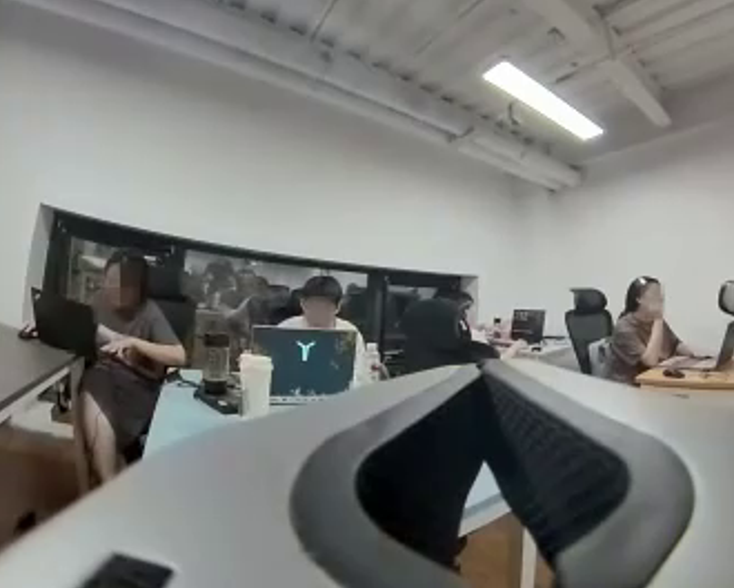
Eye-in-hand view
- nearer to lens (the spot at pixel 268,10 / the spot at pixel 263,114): The spot at pixel 268,10.
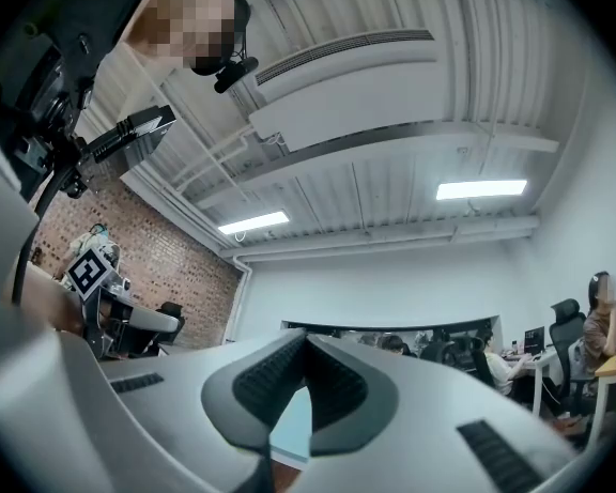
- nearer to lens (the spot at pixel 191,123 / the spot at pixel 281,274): The spot at pixel 191,123.
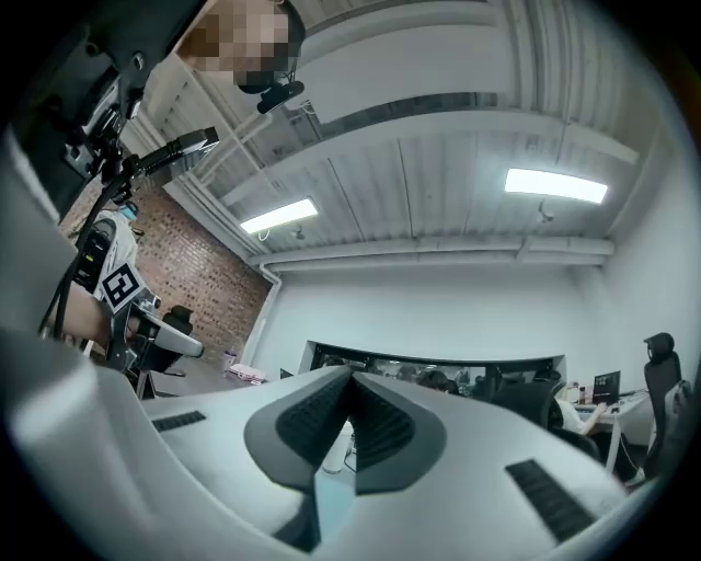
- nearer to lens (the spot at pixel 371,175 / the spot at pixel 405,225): The spot at pixel 371,175.
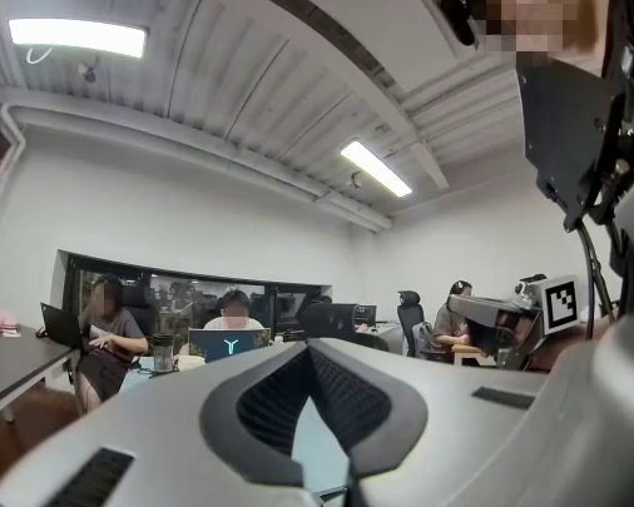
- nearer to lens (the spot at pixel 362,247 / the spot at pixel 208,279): The spot at pixel 208,279.
